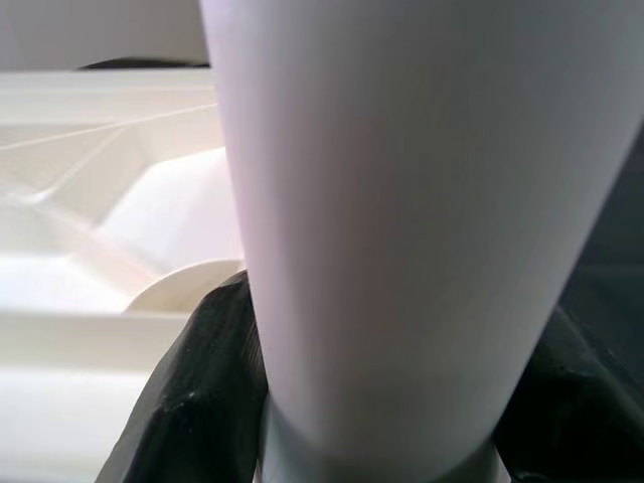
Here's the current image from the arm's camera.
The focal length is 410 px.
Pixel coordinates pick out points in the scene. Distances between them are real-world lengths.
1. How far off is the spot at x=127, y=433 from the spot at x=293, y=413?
About 0.023 metres
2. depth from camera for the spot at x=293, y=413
About 0.057 metres
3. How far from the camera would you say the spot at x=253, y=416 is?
About 0.061 metres
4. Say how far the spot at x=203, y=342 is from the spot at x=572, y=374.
About 0.053 metres
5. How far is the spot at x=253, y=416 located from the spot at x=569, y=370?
About 0.046 metres
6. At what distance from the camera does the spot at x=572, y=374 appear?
About 0.056 metres
